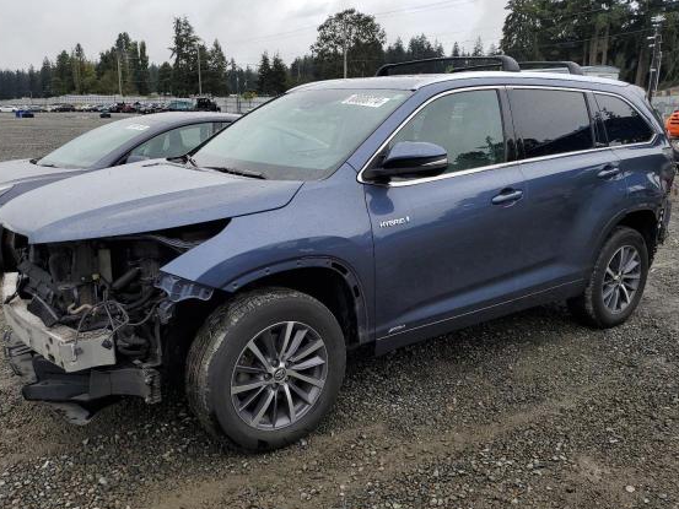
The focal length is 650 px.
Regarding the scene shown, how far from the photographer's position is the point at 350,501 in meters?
2.93

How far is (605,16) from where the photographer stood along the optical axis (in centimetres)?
6776

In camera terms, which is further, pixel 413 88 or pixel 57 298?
pixel 413 88

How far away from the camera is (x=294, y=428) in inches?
130

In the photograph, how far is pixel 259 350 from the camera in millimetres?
3154

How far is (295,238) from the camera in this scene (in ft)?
10.3

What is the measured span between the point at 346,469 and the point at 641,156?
340 cm

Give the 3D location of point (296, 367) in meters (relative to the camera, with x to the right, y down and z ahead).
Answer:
(-0.22, 0.57, 3.27)

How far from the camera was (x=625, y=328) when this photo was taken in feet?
16.9

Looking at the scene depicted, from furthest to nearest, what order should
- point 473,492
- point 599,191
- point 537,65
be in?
point 537,65 → point 599,191 → point 473,492

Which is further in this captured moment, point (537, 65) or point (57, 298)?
point (537, 65)

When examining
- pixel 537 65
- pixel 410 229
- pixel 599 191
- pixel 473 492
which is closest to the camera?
pixel 473 492

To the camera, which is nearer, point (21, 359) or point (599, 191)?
point (21, 359)

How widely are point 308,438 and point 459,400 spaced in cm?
100

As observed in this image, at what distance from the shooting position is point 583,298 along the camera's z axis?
486 cm

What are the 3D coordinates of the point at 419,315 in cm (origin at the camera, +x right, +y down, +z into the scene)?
(46, 35, 373)

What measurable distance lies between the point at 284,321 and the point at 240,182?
0.79 metres

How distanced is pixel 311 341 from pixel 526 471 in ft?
4.07

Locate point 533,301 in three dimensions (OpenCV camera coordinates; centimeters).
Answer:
(132, 32, 440)

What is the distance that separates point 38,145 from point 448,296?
75.3ft

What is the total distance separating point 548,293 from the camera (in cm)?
448

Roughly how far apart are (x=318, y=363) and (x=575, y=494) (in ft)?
4.49

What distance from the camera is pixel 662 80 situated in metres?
79.4
